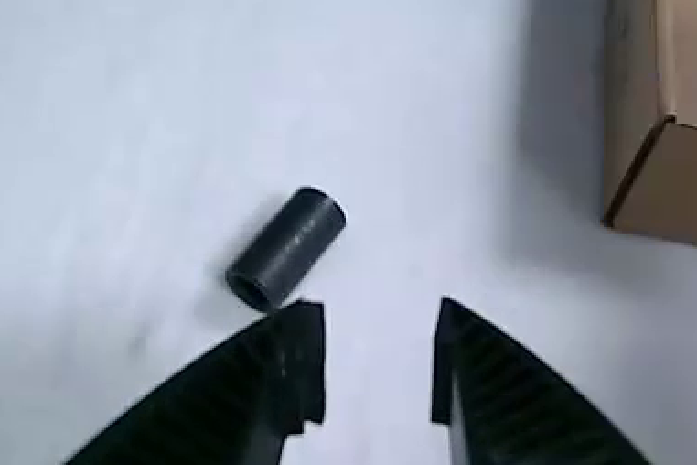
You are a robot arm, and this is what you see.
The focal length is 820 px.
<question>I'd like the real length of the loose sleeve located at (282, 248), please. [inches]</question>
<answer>1.5 inches</answer>
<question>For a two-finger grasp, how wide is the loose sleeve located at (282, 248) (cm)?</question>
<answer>1.8 centimetres</answer>
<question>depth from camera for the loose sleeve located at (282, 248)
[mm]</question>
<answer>224 millimetres</answer>
